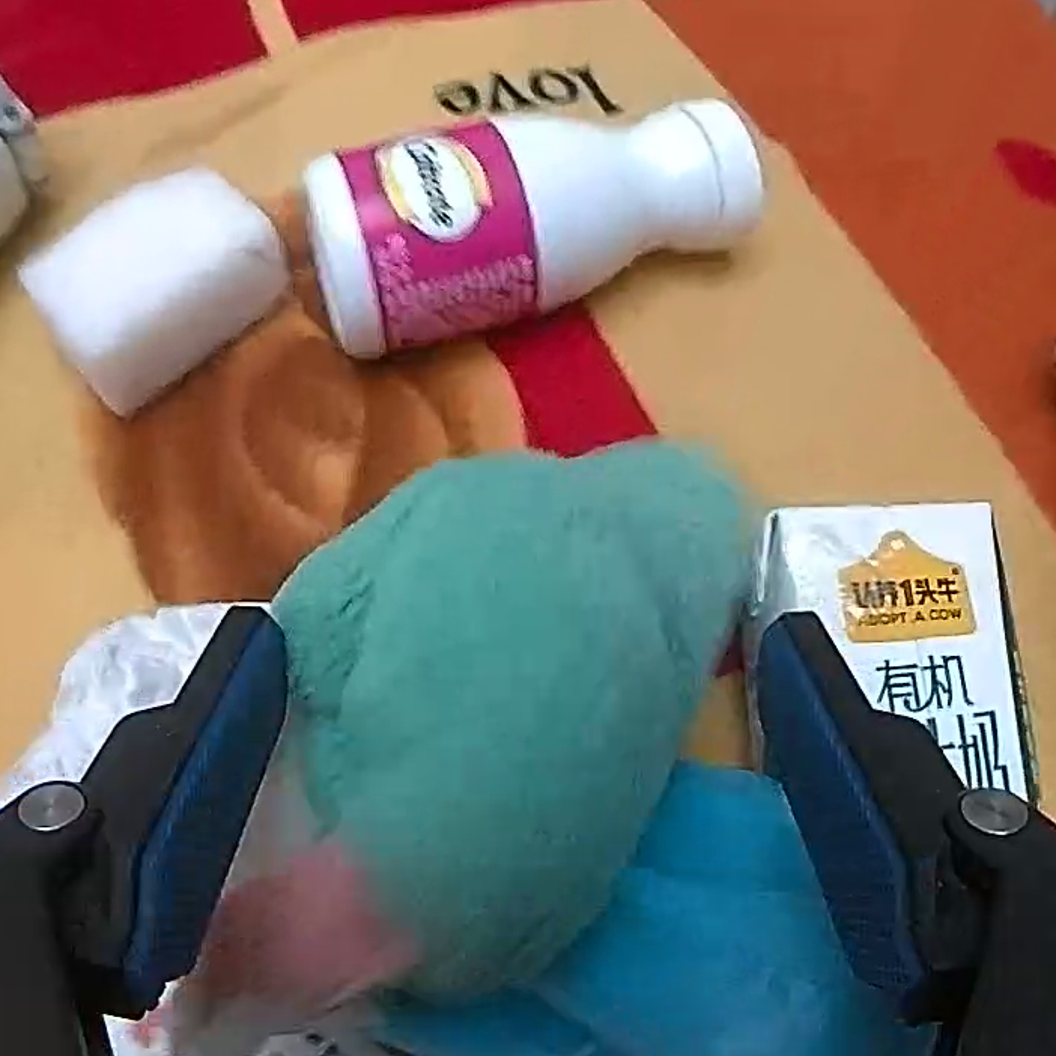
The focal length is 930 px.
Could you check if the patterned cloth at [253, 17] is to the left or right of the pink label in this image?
left
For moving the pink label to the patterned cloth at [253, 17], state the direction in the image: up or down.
up
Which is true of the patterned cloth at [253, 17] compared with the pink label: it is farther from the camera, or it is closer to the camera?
farther
